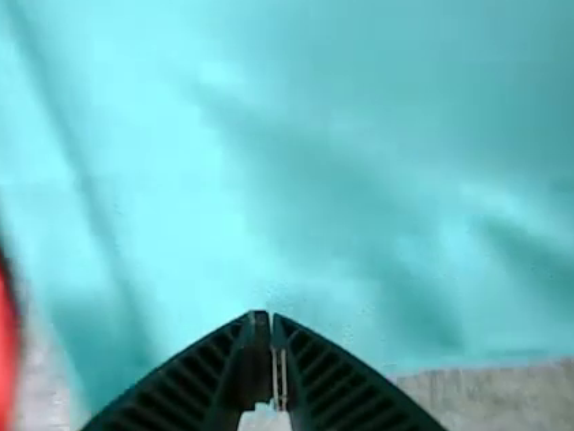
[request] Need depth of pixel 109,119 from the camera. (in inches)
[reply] 5.2 in
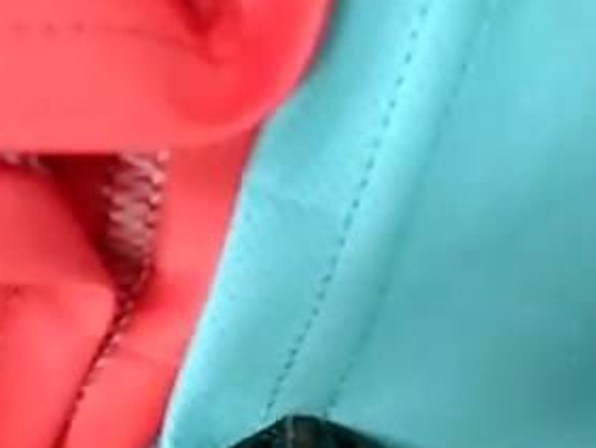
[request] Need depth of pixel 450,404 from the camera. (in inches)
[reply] 4.8 in
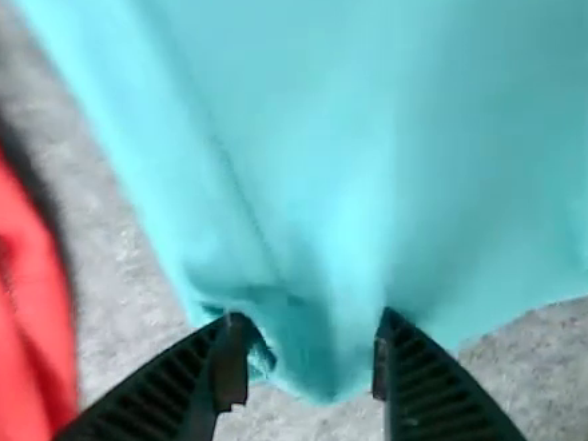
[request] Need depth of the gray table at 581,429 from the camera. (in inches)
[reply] 7.5 in
